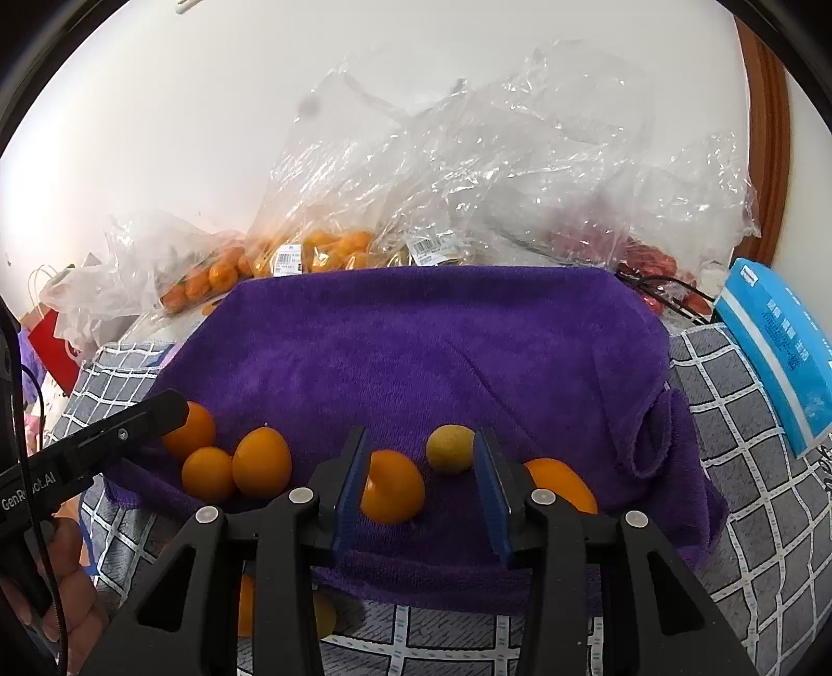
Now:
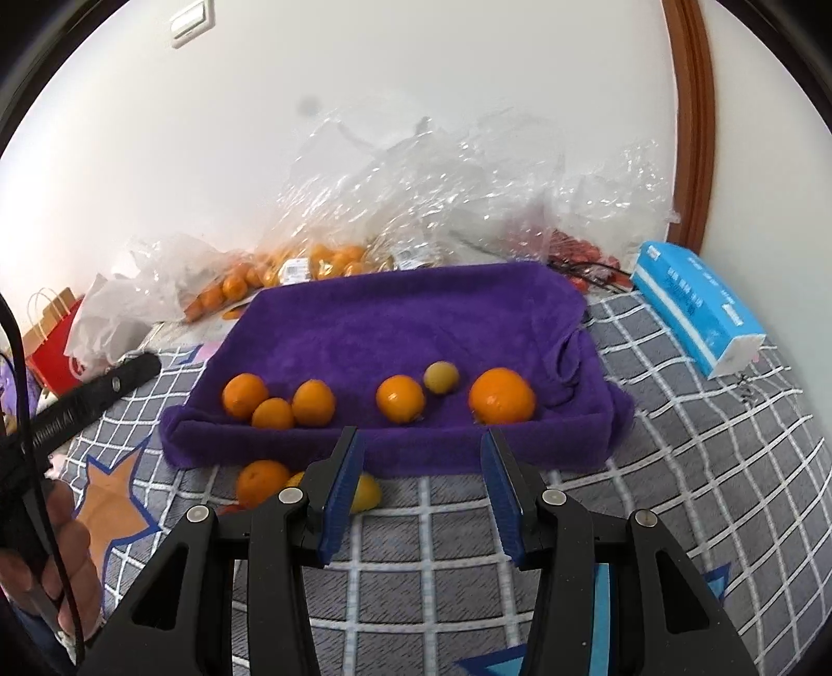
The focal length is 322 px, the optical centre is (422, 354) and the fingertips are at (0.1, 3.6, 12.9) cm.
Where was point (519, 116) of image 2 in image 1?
[595, 53]
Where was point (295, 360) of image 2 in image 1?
[260, 383]
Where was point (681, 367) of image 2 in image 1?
[775, 444]
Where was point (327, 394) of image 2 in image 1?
[282, 452]
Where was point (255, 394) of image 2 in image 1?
[195, 432]
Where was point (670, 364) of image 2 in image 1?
[764, 439]
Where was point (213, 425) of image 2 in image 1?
[140, 471]
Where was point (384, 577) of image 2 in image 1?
out of view
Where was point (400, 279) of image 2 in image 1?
[414, 278]
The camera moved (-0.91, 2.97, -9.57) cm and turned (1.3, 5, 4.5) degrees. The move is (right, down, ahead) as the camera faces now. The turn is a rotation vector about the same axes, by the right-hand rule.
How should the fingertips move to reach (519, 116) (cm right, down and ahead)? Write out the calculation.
Same point in image 1: (595, 53)
Lens distortion: too large to triangulate
Depth by eye ≈ 20.6 cm
Right of the camera ≈ 8.2 cm
Down from the camera ≈ -19.9 cm
Offset = (right, down, depth) − fingertips = (8.2, -19.9, 20.6) − (0.1, 3.6, 12.9) = (8.1, -23.5, 7.7) cm
Between the fingers? no
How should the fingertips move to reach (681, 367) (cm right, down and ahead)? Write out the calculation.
Same point in image 1: (775, 444)
Lens distortion: too large to triangulate
Depth by eye ≈ 21.4 cm
Right of the camera ≈ 22.8 cm
Down from the camera ≈ 1.2 cm
Offset = (right, down, depth) − fingertips = (22.8, 1.2, 21.4) − (0.1, 3.6, 12.9) = (22.7, -2.4, 8.5) cm
Between the fingers? no
